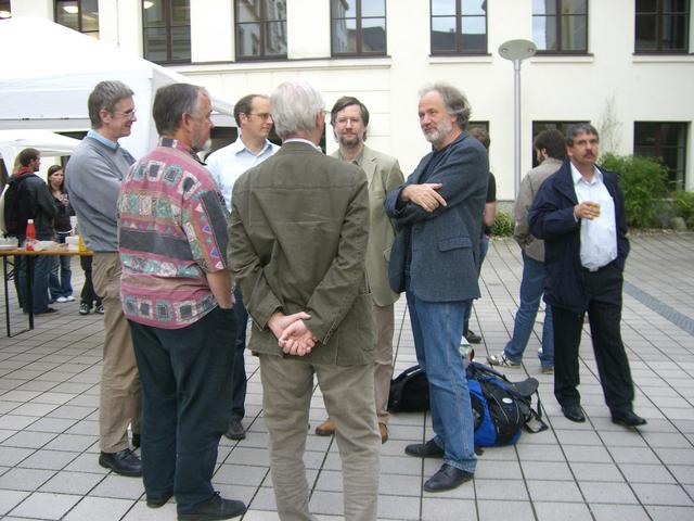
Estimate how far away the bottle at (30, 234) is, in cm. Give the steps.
Opposite edges: (31, 219), (29, 250)
True span ≈ 27.0 cm
Span in pixels = sqrt((31 - 29)^2 + (250 - 219)^2) = 31 px
Focal length ≈ 760 px
Depth = focal length * true span / span in pixels = 760 * 27.0 / 31 = 661.9 cm
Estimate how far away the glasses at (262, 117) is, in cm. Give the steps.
Opposite edges: (248, 115), (272, 119)
True span ≈ 13.4 cm
Span in pixels = sqrt((272 - 248)^2 + (119 - 115)^2) = 24 px
Depth = focal length * true span / span in pixels = 760 * 13.4 / 24 = 424.3 cm
